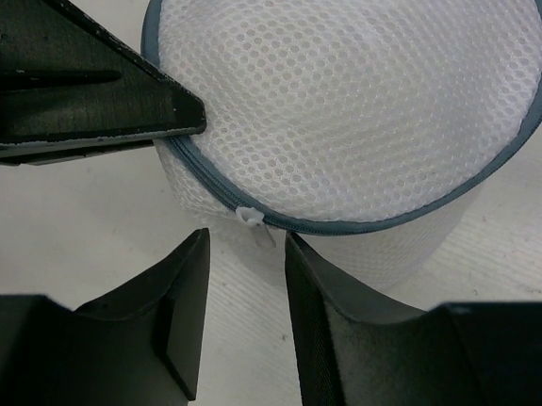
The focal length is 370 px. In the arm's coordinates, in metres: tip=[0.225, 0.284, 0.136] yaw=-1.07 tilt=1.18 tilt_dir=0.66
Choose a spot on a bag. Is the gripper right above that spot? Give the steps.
Bag: pixel (367, 83)
Going straight down, the gripper lands at: (244, 230)
Offset right in the image ≈ 0.052 m
Offset up in the image ≈ 0.049 m
Image right, in the arm's axes = (cos(yaw), sin(yaw)) = (cos(-1.07), sin(-1.07)) = (0.480, -0.877)
Image up, in the arm's axes = (-sin(yaw), cos(yaw)) = (0.877, 0.480)
Move = offset right × image right + offset up × image up = 0.052 × (0.480, -0.877) + 0.049 × (0.877, 0.480) = (0.068, -0.022) m
Target = tip + move = (0.225, 0.284) + (0.068, -0.022) = (0.293, 0.262) m
Distance to move = √(0.068² + (-0.022)²) = 0.071 m
Lined up (within 0.02 m)? 0.071 ≥ 0.02, so no
